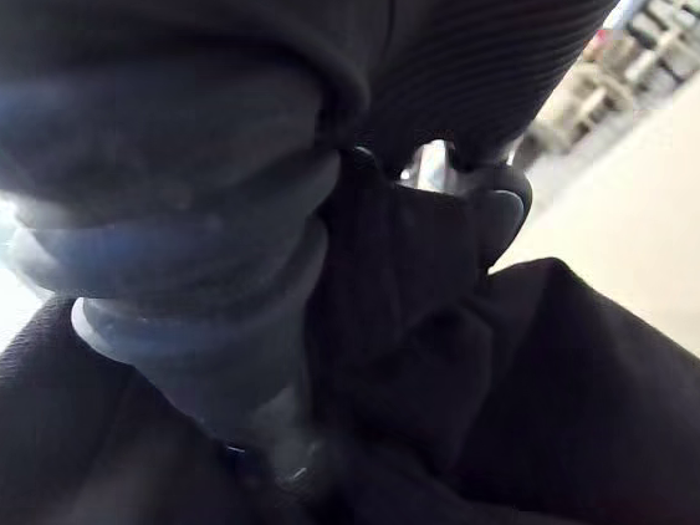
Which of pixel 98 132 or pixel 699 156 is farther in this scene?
pixel 699 156

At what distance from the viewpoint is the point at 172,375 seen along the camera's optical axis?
0.063 metres

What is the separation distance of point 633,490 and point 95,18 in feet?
0.372

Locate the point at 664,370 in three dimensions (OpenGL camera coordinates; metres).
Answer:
(0.071, -0.024, -0.086)

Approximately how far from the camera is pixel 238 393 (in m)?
0.068

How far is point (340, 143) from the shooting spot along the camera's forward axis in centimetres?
6.4

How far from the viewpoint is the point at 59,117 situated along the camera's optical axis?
4.2 centimetres

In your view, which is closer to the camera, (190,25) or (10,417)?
(190,25)

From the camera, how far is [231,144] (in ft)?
0.158

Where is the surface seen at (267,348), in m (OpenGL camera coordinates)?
(-0.014, -0.015, -0.065)

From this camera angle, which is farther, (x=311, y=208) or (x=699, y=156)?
(x=699, y=156)

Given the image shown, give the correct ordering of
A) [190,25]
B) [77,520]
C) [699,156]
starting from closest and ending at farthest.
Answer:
[190,25], [77,520], [699,156]

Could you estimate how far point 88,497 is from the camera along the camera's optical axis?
0.068 m

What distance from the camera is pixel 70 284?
5.5cm

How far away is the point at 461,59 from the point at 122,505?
9.8 centimetres

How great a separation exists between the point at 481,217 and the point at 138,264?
7.4 centimetres

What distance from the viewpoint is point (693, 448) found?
7.7cm

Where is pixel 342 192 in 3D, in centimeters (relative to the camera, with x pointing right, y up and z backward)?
(-0.1, 1.4, -7.7)

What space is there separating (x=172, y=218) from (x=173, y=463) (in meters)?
0.050

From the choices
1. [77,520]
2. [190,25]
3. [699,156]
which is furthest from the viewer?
[699,156]

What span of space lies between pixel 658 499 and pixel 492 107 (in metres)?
0.083

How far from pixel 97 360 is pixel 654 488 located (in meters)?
0.114

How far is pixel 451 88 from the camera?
0.221 feet
